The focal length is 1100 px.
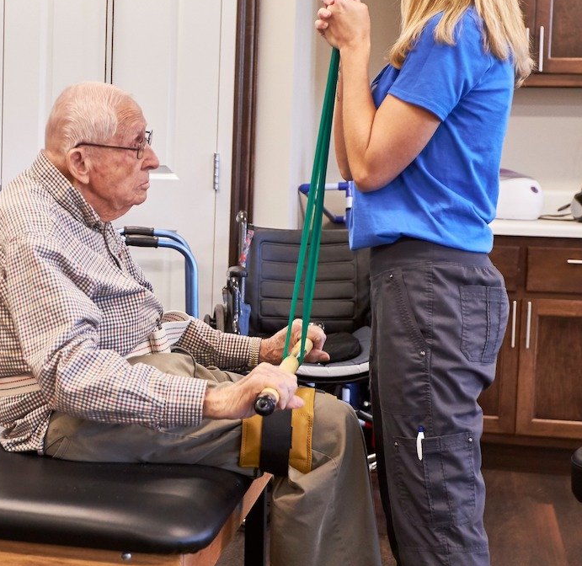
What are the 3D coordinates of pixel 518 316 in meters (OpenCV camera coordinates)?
(0.79, 0.12, 3.83)

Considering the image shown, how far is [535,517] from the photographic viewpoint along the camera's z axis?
10.9 feet

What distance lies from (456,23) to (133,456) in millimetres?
843

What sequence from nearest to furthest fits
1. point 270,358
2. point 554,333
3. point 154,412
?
point 154,412
point 270,358
point 554,333

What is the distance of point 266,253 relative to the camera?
3.65 meters

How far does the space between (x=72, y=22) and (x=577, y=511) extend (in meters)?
2.41

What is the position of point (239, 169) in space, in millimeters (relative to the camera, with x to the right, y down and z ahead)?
(-183, -402, 3881)

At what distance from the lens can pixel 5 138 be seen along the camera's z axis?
159 inches

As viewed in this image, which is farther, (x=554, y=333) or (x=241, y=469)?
(x=554, y=333)

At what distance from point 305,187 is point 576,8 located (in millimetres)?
1186

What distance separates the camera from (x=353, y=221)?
1706mm

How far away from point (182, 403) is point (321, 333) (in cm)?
44

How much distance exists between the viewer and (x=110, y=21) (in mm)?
3912

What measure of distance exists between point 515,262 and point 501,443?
0.66 metres

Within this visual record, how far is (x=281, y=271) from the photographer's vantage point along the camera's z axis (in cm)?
366

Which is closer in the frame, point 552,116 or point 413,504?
point 413,504

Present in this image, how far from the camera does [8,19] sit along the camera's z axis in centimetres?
398

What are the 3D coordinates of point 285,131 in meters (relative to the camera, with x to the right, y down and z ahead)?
(-0.02, -0.53, 3.86)

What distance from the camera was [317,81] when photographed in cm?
443

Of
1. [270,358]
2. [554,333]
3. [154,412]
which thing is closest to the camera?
[154,412]

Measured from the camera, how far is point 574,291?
3.80 metres

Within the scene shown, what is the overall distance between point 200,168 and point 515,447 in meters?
1.52

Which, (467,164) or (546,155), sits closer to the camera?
(467,164)
